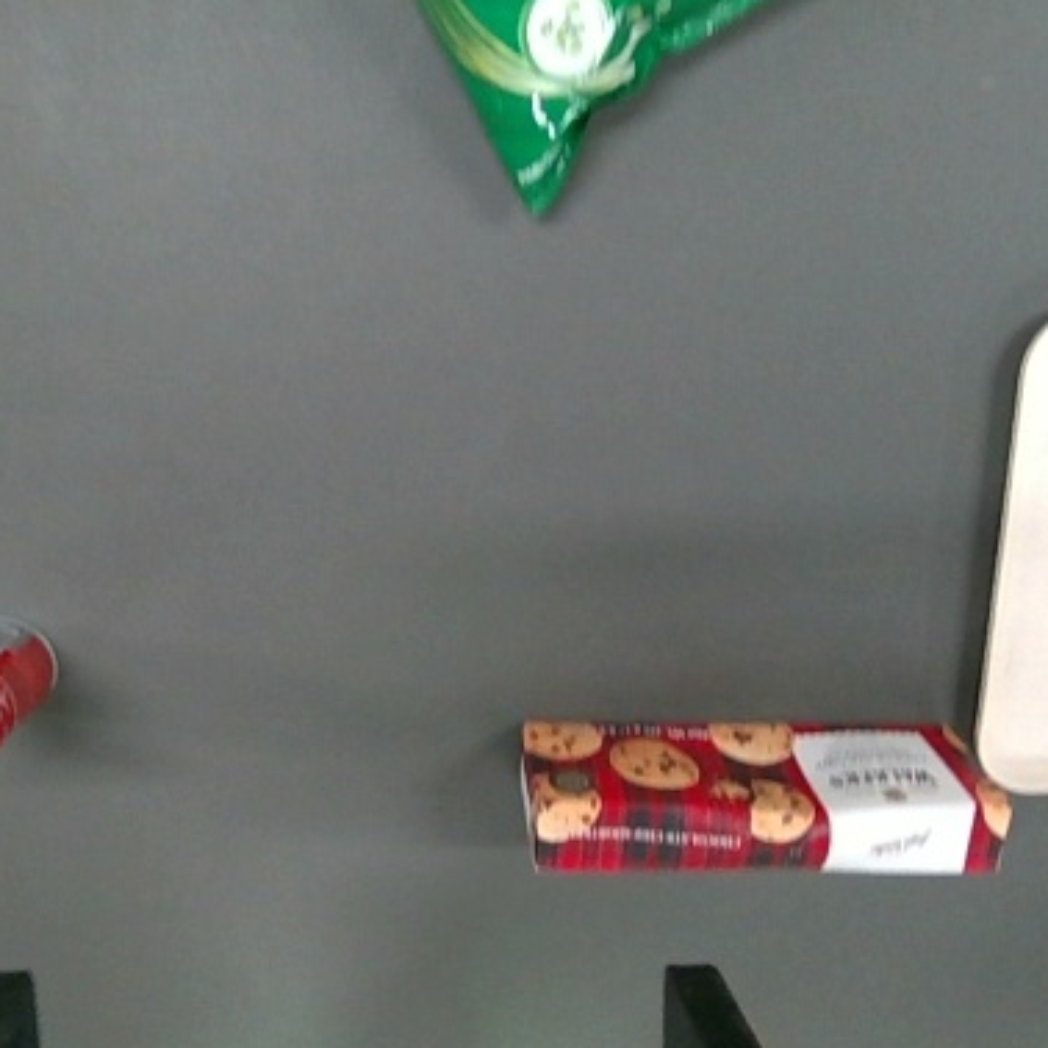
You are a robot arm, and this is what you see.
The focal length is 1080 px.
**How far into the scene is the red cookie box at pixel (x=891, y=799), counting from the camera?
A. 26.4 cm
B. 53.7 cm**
B

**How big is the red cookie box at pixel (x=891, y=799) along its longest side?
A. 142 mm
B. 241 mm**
B

